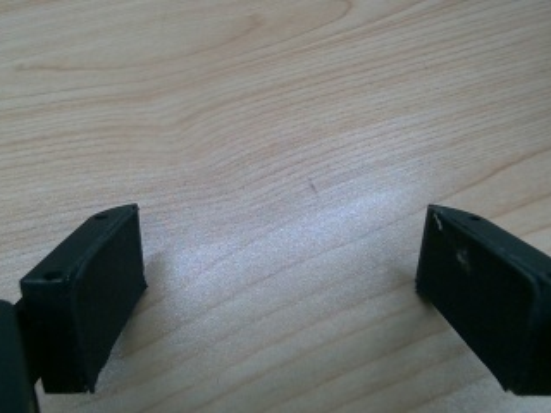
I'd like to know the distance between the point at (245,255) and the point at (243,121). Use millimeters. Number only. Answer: 50
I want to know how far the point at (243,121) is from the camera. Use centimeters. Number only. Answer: 13.1
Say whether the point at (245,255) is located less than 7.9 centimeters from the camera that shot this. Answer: No.
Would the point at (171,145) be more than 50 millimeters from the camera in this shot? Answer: Yes.
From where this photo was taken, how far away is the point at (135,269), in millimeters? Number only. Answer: 84
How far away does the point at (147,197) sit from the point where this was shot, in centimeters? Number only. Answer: 11.4
